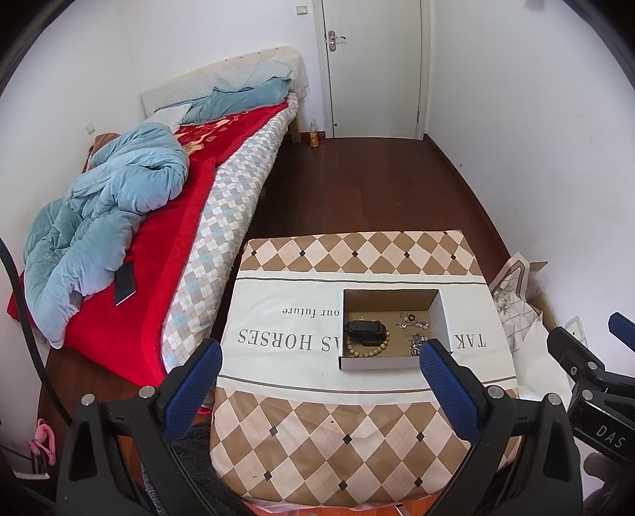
1. Which is farther away in this picture, pixel x=470, y=108 or pixel x=174, y=356? Answer in a sentence.
Pixel x=470, y=108 lies farther out.
2. Depth estimate for pixel x=324, y=395, please. Report lengths in centimeters. Roughly is fine. Tell me briefly.
Estimated at 36cm.
3. Checking: how far is pixel x=312, y=359 from pixel x=431, y=318 (centimeters)? Roughly is fine. Tell me briefly.
Somewhere around 23cm.
